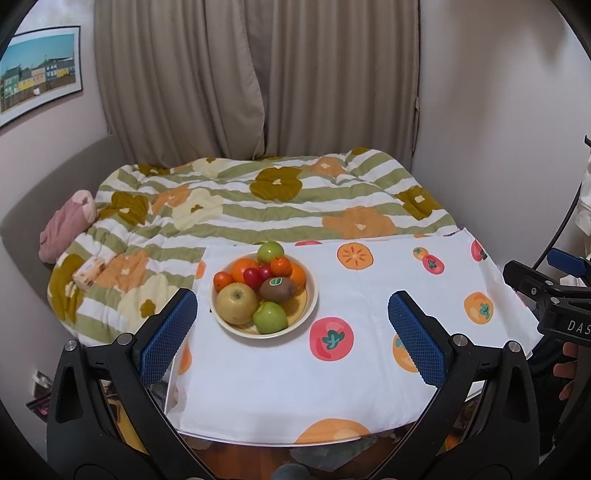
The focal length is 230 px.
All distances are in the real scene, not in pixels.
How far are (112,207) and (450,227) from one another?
1.568m

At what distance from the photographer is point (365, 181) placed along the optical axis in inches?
42.18

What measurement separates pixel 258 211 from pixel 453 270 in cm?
75.9

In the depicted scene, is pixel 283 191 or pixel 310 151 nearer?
pixel 283 191

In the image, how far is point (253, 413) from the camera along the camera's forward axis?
0.792 ft

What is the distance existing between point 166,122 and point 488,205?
6.274 feet

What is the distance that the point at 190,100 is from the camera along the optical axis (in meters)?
1.105

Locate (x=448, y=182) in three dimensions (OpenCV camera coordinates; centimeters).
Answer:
(89.1, -24.8, 106.9)

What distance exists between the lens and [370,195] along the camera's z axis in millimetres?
962

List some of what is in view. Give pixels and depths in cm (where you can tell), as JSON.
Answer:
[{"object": "small box", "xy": [88, 271]}, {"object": "kiwi", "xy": [277, 288], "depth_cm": 35.0}, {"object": "yellow apple", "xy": [236, 302], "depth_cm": 33.8}, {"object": "striped floral quilt", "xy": [273, 199], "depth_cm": 102.3}, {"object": "white cloth", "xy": [369, 295], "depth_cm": 40.9}]

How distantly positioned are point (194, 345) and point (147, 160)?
1506 millimetres

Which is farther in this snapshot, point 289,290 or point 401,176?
point 401,176

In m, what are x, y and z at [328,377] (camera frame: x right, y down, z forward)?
(0.054, 0.232, 0.288)

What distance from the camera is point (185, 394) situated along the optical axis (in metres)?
0.255

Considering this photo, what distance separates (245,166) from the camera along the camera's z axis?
120.7cm

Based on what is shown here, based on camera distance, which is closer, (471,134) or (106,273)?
(106,273)

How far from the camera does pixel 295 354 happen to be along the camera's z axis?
32.5cm

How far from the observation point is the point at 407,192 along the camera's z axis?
1.020 metres
